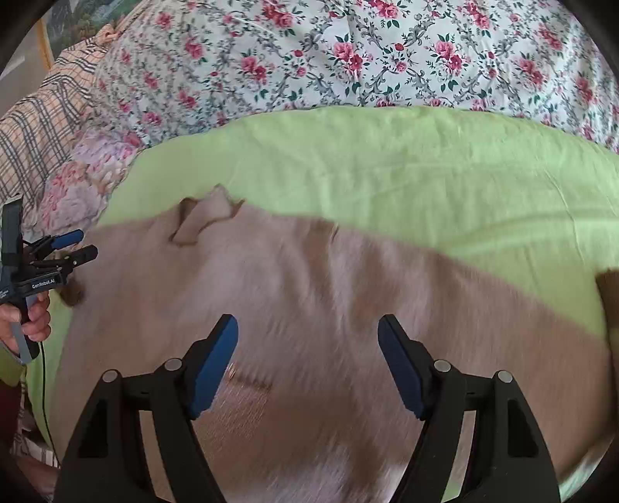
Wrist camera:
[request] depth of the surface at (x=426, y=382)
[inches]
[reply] 2.5 in
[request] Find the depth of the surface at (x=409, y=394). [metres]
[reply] 0.069 m
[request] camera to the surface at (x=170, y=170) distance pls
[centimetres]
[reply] 37.0 cm
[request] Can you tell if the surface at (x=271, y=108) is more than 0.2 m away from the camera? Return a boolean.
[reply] true
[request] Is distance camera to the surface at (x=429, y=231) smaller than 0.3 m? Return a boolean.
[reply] true
